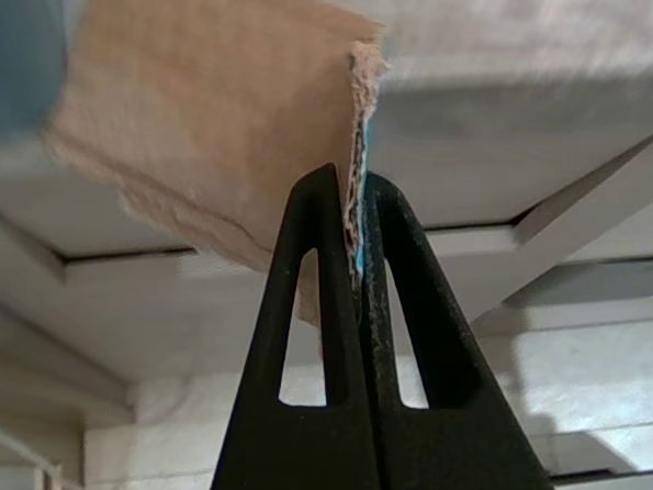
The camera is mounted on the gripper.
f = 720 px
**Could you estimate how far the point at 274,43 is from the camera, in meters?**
Roughly 0.137 meters from the viewpoint.

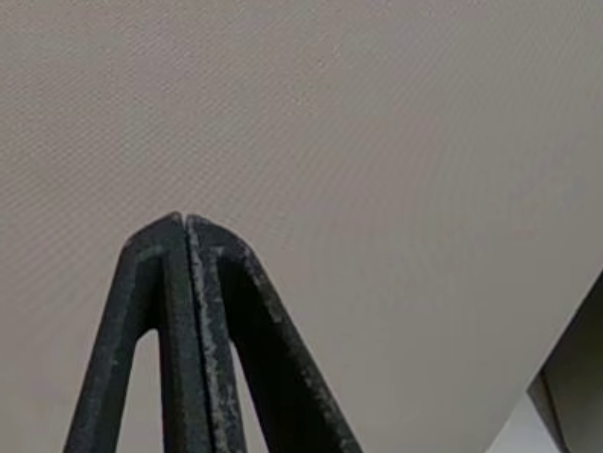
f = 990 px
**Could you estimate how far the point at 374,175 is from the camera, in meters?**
Roughly 0.432 meters from the viewpoint.

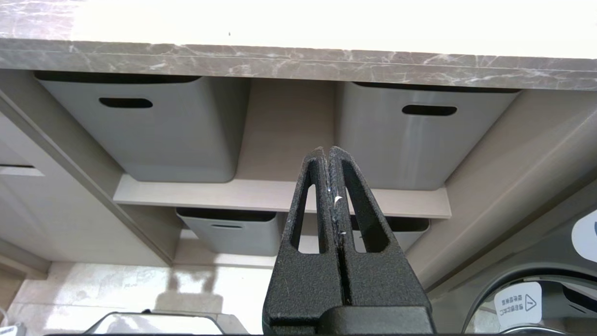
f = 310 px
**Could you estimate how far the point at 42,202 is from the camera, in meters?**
Roughly 0.642 meters from the viewpoint.

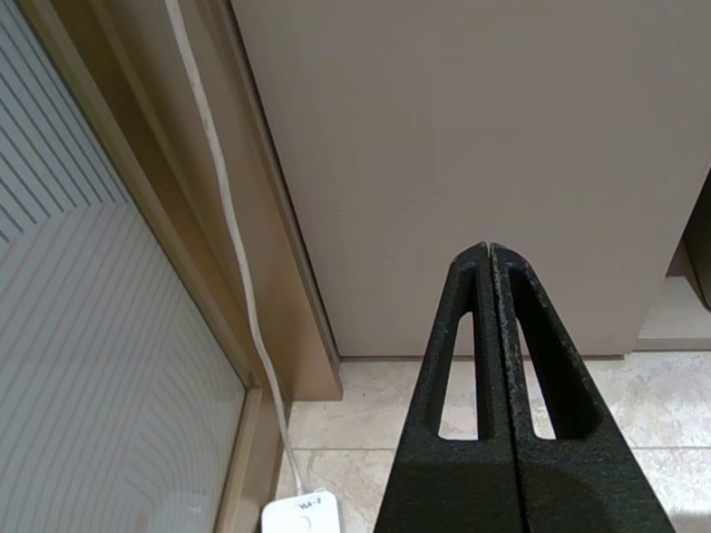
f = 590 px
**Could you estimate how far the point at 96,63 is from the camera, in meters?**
Roughly 0.397 meters from the viewpoint.

